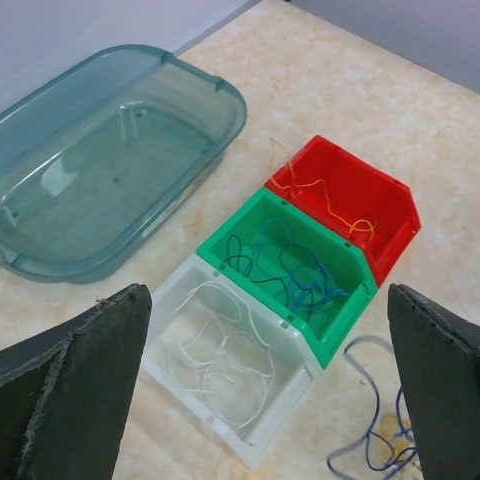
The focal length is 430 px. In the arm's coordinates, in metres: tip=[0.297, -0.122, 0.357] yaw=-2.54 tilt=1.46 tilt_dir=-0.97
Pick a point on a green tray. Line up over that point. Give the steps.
Green tray: at (264, 249)
Where the gripper would land: (255, 442)
Offset right in the picture ~ 0.007 m
Offset up in the picture ~ 0.223 m
Picture right, in the arm's axes = (cos(yaw), sin(yaw)) = (cos(-2.54), sin(-2.54)) = (-0.824, -0.566)
Picture up, in the arm's axes = (-sin(yaw), cos(yaw)) = (0.566, -0.824)
Move = offset right * picture right + offset up * picture up = 0.007 * (-0.824, -0.566) + 0.223 * (0.566, -0.824) = (0.120, -0.188) m
Goal = tip + move = (0.297, -0.122) + (0.120, -0.188) = (0.417, -0.310) m
Length of the move = sqrt(0.120**2 + (-0.188)**2) = 0.223 m
Lined up to begin with (within 0.02 m)? 0.223 >= 0.02, so no
